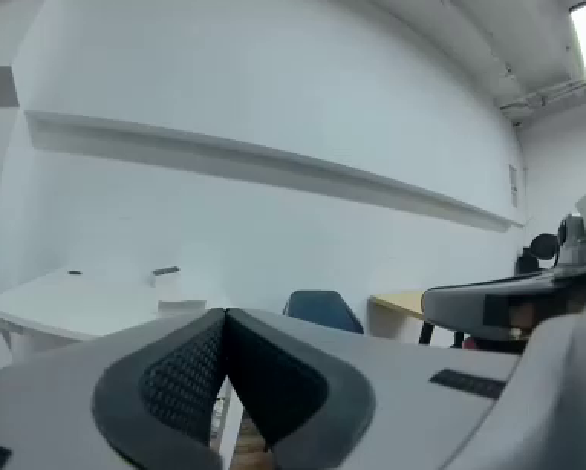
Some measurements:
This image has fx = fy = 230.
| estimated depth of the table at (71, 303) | 48.0 centimeters |
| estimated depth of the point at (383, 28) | 137.0 centimeters |
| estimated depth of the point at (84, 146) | 73.6 centimeters |
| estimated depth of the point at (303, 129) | 108.9 centimeters |
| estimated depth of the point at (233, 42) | 88.5 centimeters |
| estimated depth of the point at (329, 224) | 136.8 centimeters |
